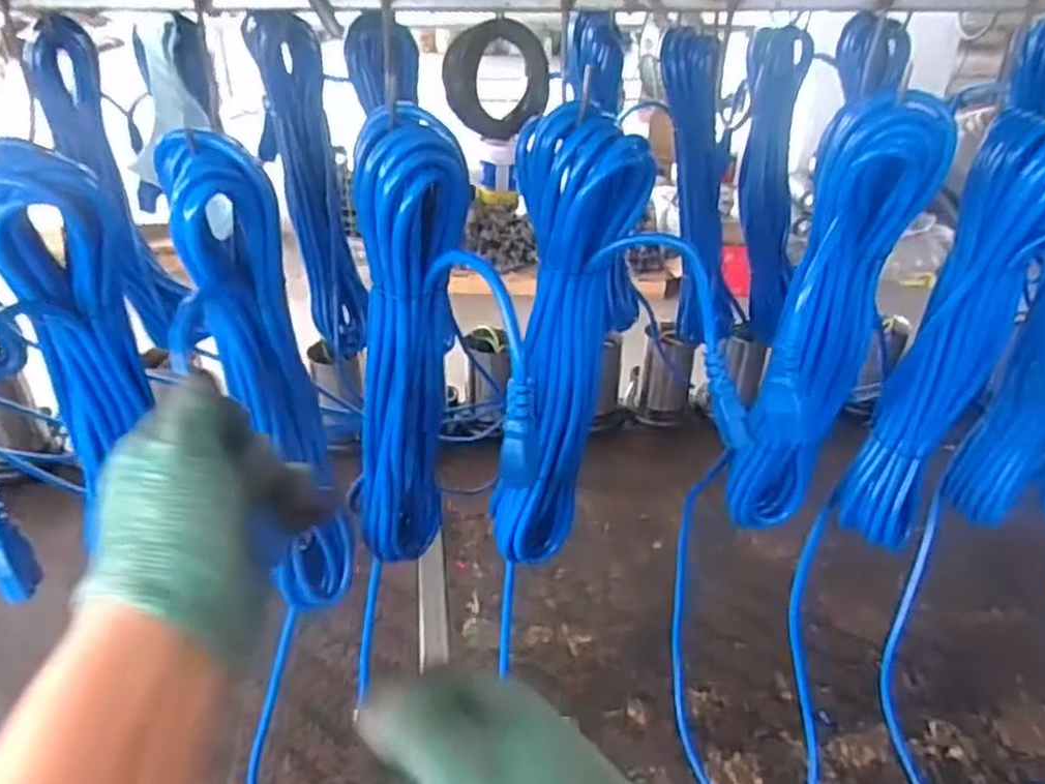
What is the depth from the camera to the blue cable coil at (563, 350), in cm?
52.1
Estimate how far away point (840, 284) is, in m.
0.524
